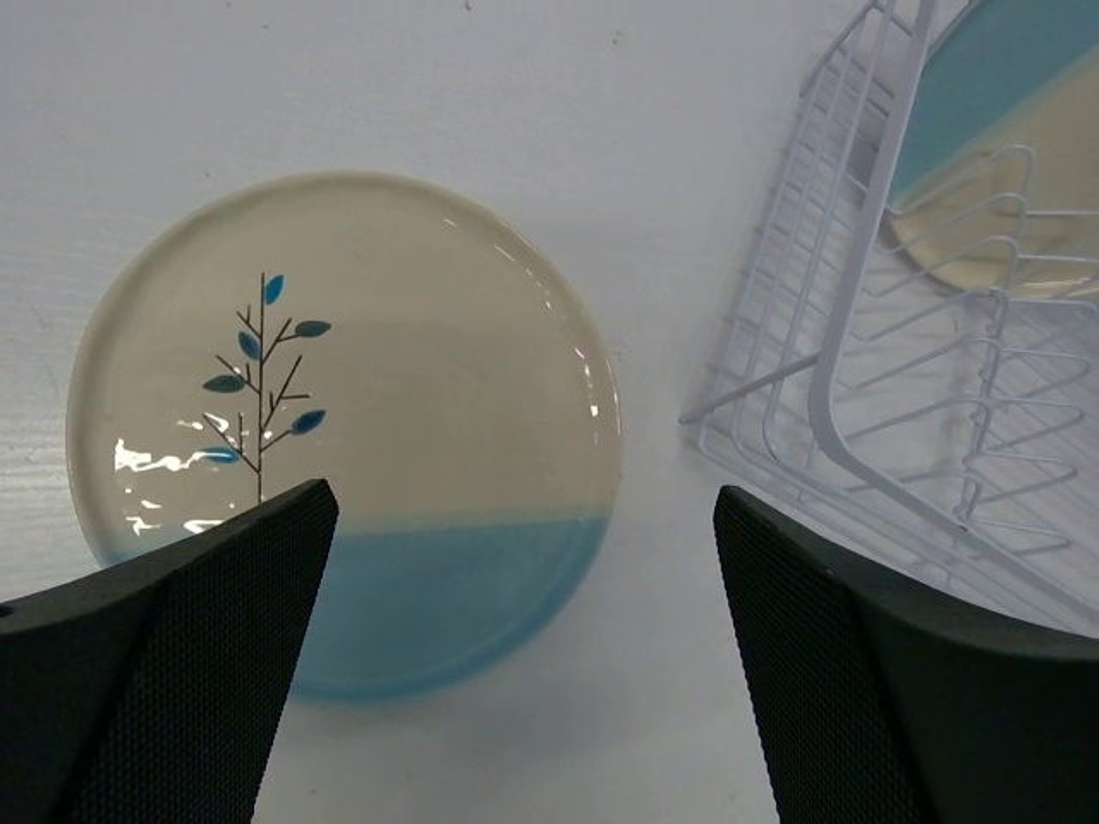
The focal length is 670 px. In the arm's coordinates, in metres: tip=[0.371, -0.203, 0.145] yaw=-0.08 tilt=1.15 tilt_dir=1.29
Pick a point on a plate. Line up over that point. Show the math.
Plate: pixel (378, 430)
Spot straight below the gripper: (401, 528)
Offset right in the image: about -0.012 m
Offset up in the image: about 0.039 m
Image right, in the arm's axes = (cos(yaw), sin(yaw)) = (cos(-0.08), sin(-0.08)) = (0.997, -0.080)
Image up, in the arm's axes = (-sin(yaw), cos(yaw)) = (0.080, 0.997)
Move = offset right * image right + offset up * image up = -0.012 * (0.997, -0.080) + 0.039 * (0.080, 0.997) = (-0.009, 0.040) m
Goal = tip + move = (0.371, -0.203) + (-0.009, 0.040) = (0.362, -0.163) m
Distance to move = sqrt((-0.009)^2 + 0.040^2) = 0.041 m
Already lined up (within 0.02 m)? 0.041 >= 0.02, so no
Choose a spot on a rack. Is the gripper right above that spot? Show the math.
Rack: pixel (825, 412)
Spot straight below the gripper: (401, 528)
Offset right in the image: about 0.114 m
Offset up in the image: about 0.036 m
Image right, in the arm's axes = (cos(yaw), sin(yaw)) = (cos(-0.08), sin(-0.08)) = (0.997, -0.080)
Image up, in the arm's axes = (-sin(yaw), cos(yaw)) = (0.080, 0.997)
Move = offset right * image right + offset up * image up = 0.114 * (0.997, -0.080) + 0.036 * (0.080, 0.997) = (0.117, 0.027) m
Goal = tip + move = (0.371, -0.203) + (0.117, 0.027) = (0.488, -0.176) m
Distance to move = sqrt(0.117^2 + 0.027^2) = 0.120 m
Lined up (within 0.02 m)? 0.120 >= 0.02, so no
